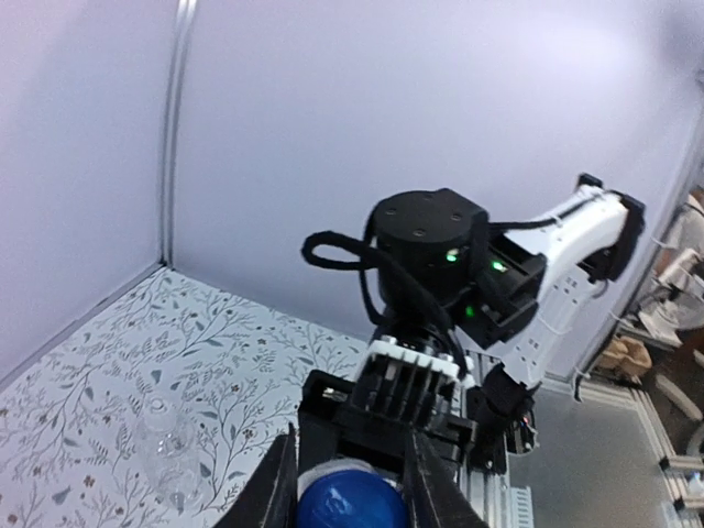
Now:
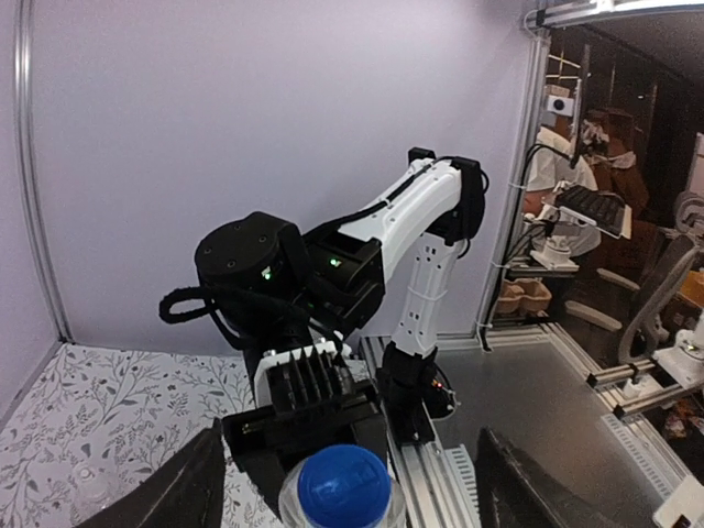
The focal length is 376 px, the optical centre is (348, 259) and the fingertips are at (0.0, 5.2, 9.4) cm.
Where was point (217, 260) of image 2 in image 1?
[401, 224]
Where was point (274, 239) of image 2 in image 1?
[468, 221]
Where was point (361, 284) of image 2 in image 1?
[522, 296]
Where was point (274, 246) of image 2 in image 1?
[468, 229]
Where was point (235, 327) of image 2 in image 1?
[385, 296]
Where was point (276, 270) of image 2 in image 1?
[461, 254]
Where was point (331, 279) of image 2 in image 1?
[499, 283]
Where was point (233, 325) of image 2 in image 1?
[384, 292]
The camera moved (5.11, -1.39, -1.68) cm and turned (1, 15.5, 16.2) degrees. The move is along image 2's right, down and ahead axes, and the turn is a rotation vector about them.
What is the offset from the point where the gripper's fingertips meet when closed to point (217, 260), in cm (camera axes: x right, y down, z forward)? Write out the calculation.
Same point in image 1: (401, 224)
Lens distortion: too large to triangulate
Depth ≈ 22.4 cm
Right of the camera ≈ -8.2 cm
Down from the camera ≈ 0.1 cm
Offset = (right, down, depth) - fingertips = (-8.2, 0.1, 22.4) - (0.0, 5.2, 9.4) = (-8.2, -5.1, 13.0) cm
Would closing now pinch that exact spot? no
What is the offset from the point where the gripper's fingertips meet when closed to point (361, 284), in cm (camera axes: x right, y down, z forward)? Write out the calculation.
Same point in image 1: (522, 296)
Lens distortion: too large to triangulate
Depth ≈ 30.4 cm
Right of the camera = (x - centre x) · depth / focal length = (361 - 348) · 30.4 / 376 = 1.1 cm
Down from the camera = (y - centre y) · depth / focal length = (284 - 259) · 30.4 / 376 = 2.0 cm
Offset = (right, down, depth) - fingertips = (1.1, 2.0, 30.4) - (0.0, 5.2, 9.4) = (1.1, -3.2, 21.0) cm
Would closing now pinch that exact spot? no
